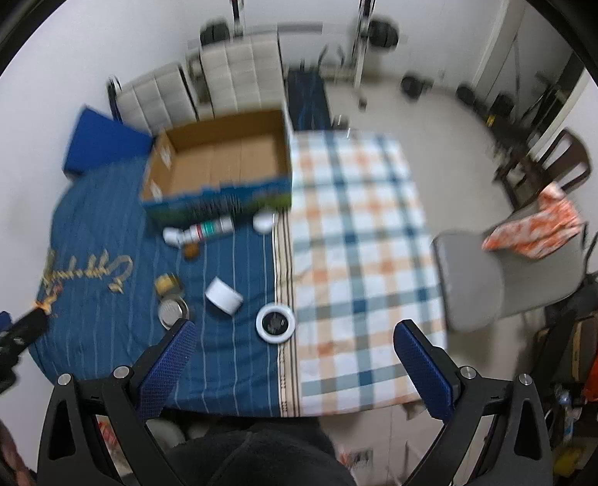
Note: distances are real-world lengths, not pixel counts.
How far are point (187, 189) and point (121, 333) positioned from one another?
34.5cm

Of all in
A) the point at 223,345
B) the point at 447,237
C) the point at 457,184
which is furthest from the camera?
the point at 457,184

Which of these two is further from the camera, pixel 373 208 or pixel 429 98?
pixel 429 98

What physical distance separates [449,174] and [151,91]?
5.666 ft

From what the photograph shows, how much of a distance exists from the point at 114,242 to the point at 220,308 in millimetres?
324

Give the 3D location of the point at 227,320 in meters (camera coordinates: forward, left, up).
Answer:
(0.377, 0.121, -0.130)

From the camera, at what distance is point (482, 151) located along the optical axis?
1427mm

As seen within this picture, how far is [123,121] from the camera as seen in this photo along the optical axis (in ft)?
2.34

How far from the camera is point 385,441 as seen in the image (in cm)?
73.5

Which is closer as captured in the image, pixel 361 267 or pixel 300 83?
pixel 361 267

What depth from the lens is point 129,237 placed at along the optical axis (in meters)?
0.44

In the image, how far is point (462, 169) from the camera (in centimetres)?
134.3

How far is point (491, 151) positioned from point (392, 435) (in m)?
2.15

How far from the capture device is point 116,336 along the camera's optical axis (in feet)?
1.16

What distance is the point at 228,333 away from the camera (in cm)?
36.7

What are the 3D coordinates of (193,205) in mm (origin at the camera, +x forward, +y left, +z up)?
(404, 194, 69)

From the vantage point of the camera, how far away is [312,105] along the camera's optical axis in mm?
1295

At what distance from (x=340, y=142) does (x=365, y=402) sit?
0.55 meters

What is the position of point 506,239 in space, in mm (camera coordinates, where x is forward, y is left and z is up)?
(589, -718, 16)

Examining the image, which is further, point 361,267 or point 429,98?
point 429,98

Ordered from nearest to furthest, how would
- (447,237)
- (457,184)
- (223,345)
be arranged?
(223,345)
(447,237)
(457,184)

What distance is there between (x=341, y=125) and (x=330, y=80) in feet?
2.29

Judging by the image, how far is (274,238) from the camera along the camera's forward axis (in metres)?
0.43
